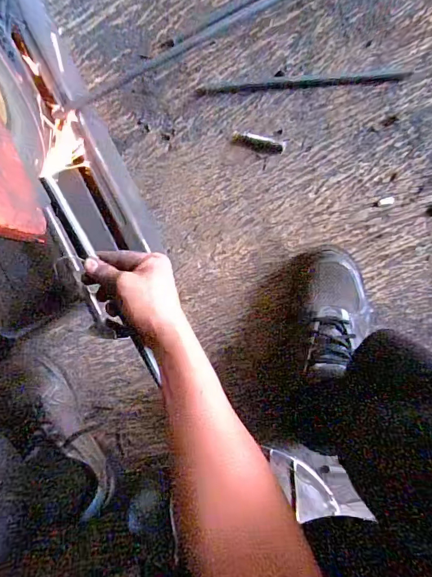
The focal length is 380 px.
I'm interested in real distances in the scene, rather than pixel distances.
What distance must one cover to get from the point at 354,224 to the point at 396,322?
0.155m

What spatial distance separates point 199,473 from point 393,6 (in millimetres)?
616

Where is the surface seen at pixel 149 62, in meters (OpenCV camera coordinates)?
(-0.098, -0.330, 0.561)

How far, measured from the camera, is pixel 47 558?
0.454 meters

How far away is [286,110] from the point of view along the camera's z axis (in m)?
0.542

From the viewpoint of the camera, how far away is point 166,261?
1.330 feet

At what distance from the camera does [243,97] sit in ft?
1.801

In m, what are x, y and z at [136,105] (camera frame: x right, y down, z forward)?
(-0.118, -0.270, 0.568)

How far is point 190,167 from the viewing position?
22.27 inches

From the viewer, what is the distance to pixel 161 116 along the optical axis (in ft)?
1.854

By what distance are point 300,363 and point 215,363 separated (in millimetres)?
132

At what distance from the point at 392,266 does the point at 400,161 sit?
14.6 cm

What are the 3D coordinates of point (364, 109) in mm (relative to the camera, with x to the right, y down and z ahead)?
(205, -248, 532)

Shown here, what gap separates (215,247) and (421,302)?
31.1cm

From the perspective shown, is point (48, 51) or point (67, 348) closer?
point (48, 51)

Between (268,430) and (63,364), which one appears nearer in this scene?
(268,430)

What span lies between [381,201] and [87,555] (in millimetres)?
607

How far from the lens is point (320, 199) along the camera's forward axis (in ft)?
1.808

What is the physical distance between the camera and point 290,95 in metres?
0.540

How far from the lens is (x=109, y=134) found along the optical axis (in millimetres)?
570
